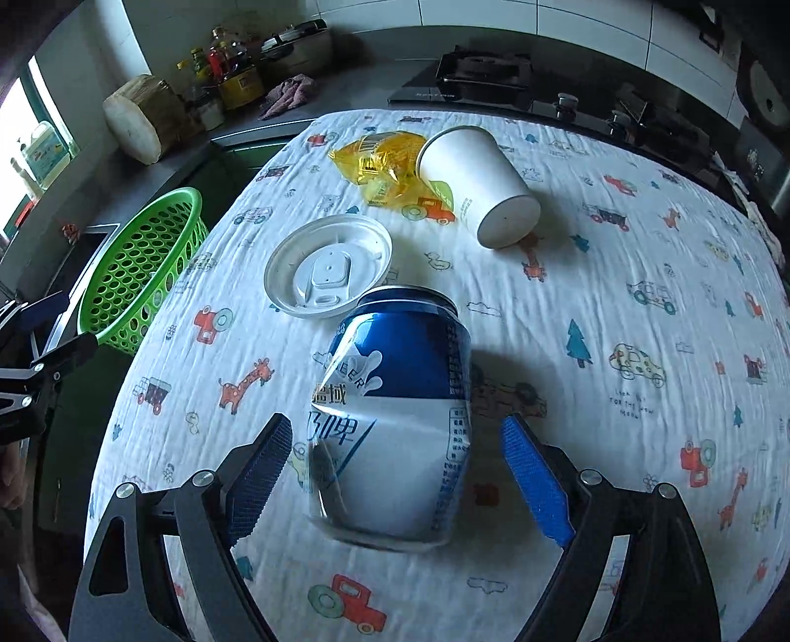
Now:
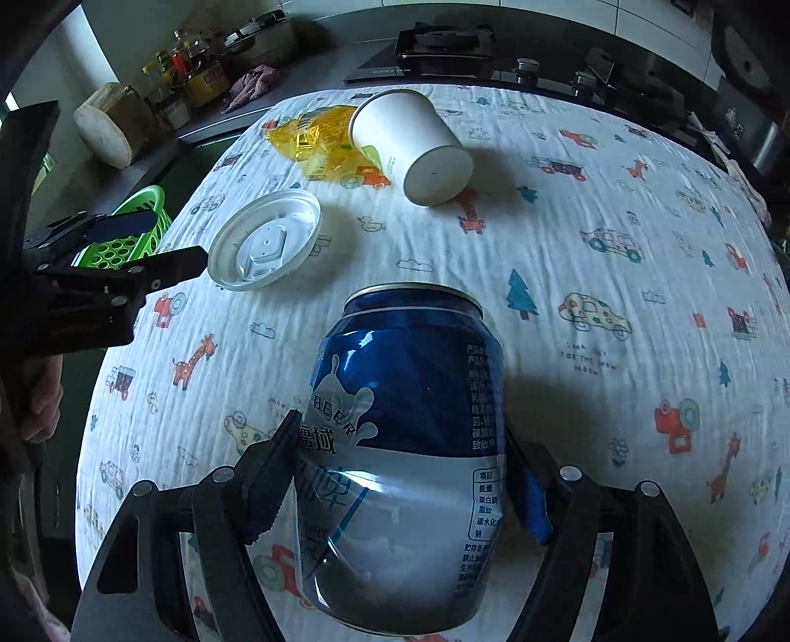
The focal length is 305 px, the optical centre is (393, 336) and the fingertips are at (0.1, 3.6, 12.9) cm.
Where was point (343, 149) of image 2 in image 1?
[406, 178]
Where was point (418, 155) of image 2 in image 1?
[497, 202]
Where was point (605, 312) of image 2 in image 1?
[645, 362]
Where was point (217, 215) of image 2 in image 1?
[266, 229]
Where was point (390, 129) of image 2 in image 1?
[464, 168]
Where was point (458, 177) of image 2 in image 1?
[526, 223]
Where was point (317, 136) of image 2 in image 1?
[384, 162]
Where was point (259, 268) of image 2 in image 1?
[322, 295]
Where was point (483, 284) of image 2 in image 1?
[546, 332]
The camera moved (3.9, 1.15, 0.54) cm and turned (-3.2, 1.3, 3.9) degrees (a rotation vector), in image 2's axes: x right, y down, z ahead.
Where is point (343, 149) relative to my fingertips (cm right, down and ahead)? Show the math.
Match in image 1: (406, 178)
Lens distortion: too large to triangulate
Estimated depth: about 21.3 cm
Right of the camera: about -4.1 cm
Down from the camera: about -15.3 cm
From the fingertips = (right, down, depth) - fingertips = (-4.1, -15.3, 21.3) - (0.1, 3.6, 12.9) = (-4.2, -18.9, 8.4) cm
Between the fingers? no
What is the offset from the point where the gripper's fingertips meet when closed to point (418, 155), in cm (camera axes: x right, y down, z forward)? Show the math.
Match in image 1: (497, 202)
Lens distortion: too large to triangulate
Estimated depth: about 15.9 cm
Right of the camera: about 1.5 cm
Down from the camera: about -10.8 cm
From the fingertips = (right, down, depth) - fingertips = (1.5, -10.8, 15.9) - (0.1, 3.6, 12.9) = (1.4, -14.4, 3.0) cm
Between the fingers? no
